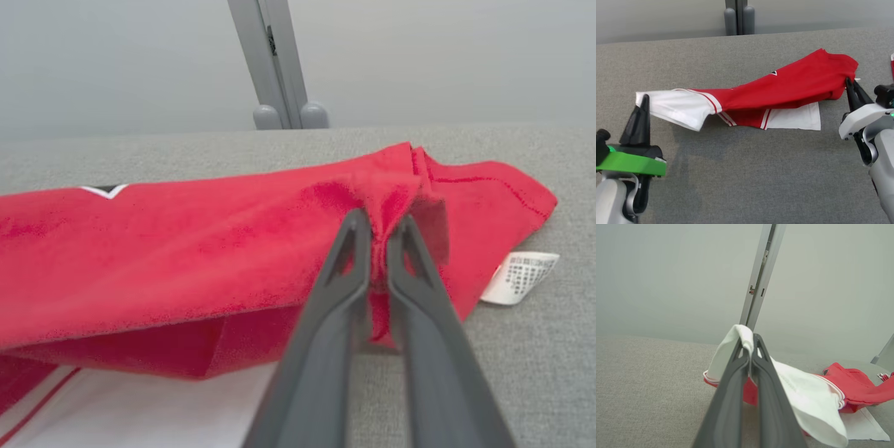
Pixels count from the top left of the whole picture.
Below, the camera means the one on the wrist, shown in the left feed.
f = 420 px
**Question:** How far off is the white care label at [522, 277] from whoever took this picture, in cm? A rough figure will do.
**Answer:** 19 centimetres

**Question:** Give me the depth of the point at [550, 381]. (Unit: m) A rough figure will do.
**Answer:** 0.17 metres

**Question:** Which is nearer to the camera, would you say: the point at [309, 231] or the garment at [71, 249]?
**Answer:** The point at [309, 231]

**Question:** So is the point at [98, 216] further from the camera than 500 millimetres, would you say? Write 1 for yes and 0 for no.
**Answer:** 0

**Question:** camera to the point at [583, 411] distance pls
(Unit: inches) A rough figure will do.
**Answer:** 6 inches

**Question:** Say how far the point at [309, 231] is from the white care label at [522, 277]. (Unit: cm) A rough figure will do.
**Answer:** 11 centimetres

